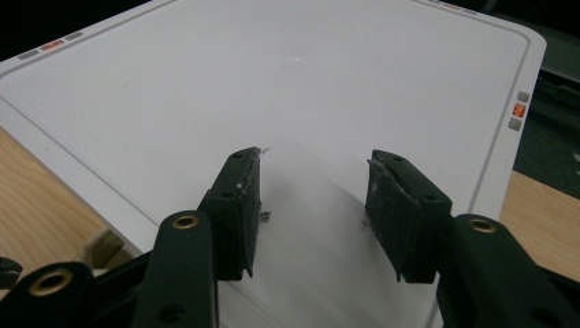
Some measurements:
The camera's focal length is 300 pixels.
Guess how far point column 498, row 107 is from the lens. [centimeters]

Around 15.6cm.

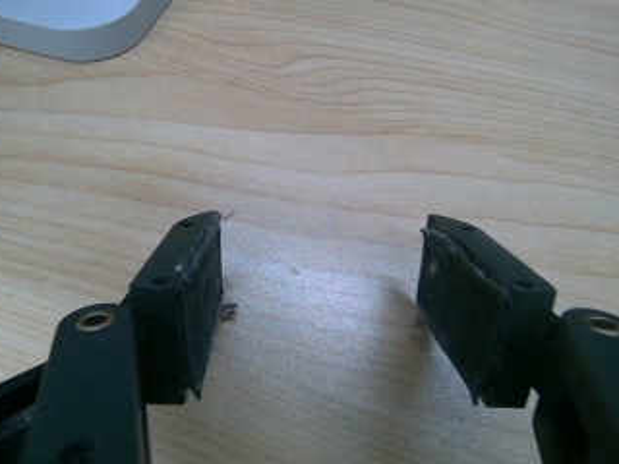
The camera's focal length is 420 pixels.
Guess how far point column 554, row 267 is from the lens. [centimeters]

Around 12.2cm.

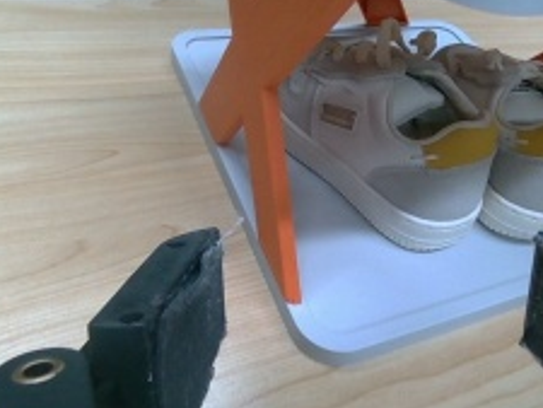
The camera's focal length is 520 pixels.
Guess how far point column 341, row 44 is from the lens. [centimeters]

Around 27.9cm.

